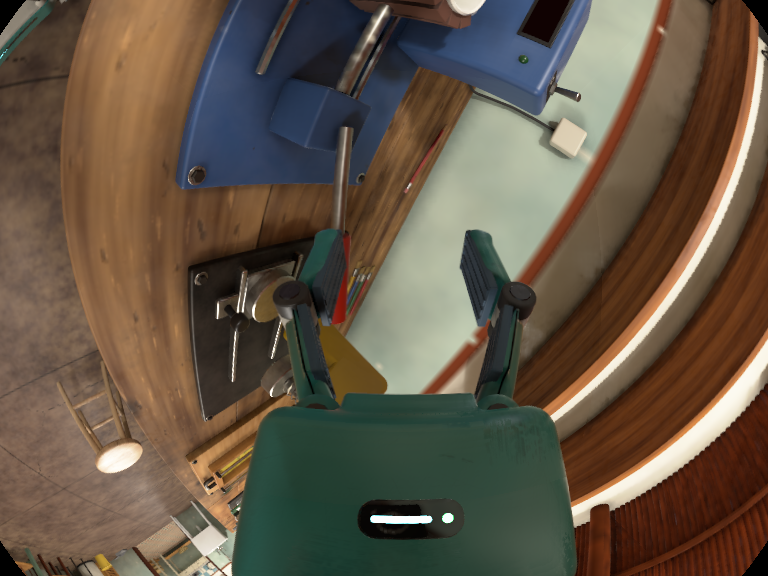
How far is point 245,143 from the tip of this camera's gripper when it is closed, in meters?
0.173

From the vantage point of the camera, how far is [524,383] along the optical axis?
536 mm

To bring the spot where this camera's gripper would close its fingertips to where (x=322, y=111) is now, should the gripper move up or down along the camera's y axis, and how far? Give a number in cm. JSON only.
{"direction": "up", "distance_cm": 11.5}

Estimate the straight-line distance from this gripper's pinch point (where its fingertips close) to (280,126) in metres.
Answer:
0.160

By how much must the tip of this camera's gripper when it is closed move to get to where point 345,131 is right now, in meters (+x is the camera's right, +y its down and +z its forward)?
(-0.040, -0.108, 0.055)

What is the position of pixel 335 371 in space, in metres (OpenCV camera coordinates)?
(-0.076, 0.130, 0.414)

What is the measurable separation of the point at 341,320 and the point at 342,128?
16.4cm

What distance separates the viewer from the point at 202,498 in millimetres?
658

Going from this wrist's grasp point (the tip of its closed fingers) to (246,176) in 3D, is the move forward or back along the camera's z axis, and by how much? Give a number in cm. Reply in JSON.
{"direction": "forward", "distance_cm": 7.8}

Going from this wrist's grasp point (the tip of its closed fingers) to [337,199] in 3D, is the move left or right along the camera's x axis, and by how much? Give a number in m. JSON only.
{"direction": "left", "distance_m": 0.047}

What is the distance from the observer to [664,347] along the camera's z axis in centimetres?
41.3

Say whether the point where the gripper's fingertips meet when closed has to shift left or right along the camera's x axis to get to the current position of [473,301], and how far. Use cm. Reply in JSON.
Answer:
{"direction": "right", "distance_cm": 3.1}

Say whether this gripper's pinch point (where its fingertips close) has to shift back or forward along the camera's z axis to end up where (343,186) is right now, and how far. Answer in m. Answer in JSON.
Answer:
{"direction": "forward", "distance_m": 0.072}

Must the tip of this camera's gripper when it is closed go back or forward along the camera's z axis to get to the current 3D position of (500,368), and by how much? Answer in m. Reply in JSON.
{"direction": "back", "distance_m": 0.060}

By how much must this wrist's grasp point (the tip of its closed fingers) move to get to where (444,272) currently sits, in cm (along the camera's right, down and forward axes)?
(13.7, -2.4, 52.7)

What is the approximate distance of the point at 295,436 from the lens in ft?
0.163

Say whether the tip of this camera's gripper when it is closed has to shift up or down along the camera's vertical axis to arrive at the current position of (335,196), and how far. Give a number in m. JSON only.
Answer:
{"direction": "up", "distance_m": 0.059}

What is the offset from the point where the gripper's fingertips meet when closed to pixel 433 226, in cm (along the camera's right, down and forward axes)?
(10.8, -13.3, 50.8)
